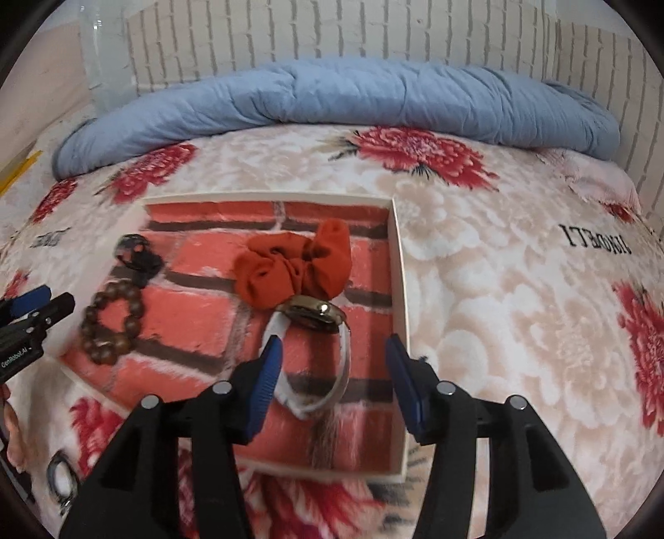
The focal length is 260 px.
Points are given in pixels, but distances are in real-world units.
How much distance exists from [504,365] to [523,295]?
83mm

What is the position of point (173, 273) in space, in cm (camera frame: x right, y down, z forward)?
(-16.3, 0.1, 22.5)

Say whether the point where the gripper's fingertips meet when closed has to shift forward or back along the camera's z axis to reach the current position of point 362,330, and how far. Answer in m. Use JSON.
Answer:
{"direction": "forward", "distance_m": 0.059}

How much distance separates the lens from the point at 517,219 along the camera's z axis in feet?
0.905

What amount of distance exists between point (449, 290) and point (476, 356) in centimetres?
6.4

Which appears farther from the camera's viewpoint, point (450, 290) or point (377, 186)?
point (377, 186)

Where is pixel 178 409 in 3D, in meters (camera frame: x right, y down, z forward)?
(-0.053, 0.047, 0.067)

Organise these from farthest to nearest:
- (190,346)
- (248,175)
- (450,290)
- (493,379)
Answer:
(248,175) → (450,290) → (190,346) → (493,379)

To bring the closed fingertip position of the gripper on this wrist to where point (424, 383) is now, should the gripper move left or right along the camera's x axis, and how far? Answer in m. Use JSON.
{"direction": "right", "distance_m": 0.031}

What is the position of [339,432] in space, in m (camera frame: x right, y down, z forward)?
(0.004, 0.103, 0.141)

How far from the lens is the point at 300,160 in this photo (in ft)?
1.238

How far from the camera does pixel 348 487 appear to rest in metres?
0.116

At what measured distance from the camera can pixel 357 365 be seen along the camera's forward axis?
17.1 cm

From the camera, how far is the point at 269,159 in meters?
0.386

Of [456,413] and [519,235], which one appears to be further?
[519,235]

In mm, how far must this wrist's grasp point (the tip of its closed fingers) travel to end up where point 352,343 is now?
57

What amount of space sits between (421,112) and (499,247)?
0.385 metres

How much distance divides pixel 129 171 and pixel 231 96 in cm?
30.7

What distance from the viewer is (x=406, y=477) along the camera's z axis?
0.385 feet

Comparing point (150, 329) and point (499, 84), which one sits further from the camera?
point (499, 84)

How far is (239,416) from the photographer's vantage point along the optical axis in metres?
0.067

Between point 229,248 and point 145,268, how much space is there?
9.5 centimetres

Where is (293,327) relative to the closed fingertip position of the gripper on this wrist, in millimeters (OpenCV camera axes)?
(-31, 6, 61)

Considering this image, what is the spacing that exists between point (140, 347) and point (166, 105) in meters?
0.653

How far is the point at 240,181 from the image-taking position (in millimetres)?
339

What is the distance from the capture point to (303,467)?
12.5cm

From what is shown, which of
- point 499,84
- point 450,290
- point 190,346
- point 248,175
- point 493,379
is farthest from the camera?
point 499,84
